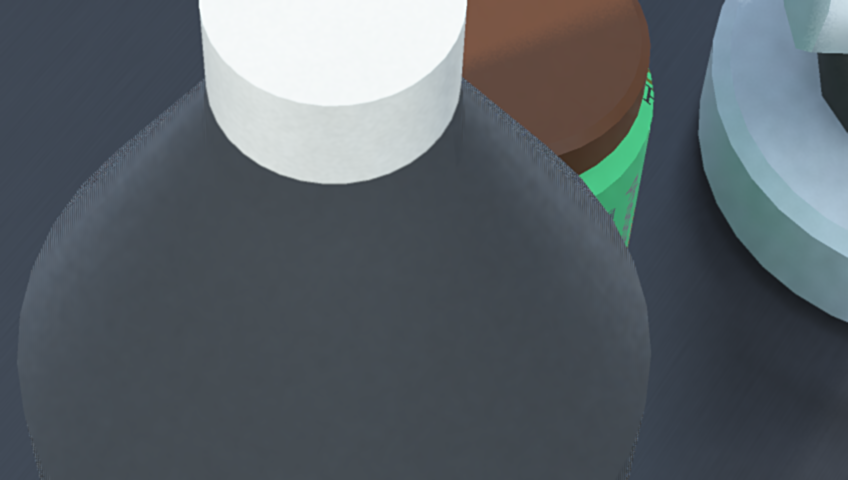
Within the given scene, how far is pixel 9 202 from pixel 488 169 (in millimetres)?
342

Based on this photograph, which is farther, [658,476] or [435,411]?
[658,476]

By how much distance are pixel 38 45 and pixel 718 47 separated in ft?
0.584

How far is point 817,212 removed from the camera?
23.36 inches

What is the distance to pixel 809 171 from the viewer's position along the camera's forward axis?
1.965 feet

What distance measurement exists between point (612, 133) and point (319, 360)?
0.692ft

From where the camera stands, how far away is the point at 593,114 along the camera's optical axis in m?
0.500

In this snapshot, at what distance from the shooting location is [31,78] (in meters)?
0.649

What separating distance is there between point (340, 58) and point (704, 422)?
0.342m

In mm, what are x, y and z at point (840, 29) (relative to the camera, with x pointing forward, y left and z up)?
(526, -88, 44)

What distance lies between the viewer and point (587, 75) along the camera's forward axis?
0.505 meters

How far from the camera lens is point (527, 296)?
0.314 m

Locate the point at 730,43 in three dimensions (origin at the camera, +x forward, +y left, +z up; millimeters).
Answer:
(618, -76, 49)

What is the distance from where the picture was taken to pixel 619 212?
533 mm

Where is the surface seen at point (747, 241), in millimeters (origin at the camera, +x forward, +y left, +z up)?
(622, -81, 0)

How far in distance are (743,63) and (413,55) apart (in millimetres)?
349

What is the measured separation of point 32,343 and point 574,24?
0.659 ft

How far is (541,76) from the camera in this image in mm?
505

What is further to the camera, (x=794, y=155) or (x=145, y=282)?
(x=794, y=155)

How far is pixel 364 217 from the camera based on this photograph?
29.1 centimetres
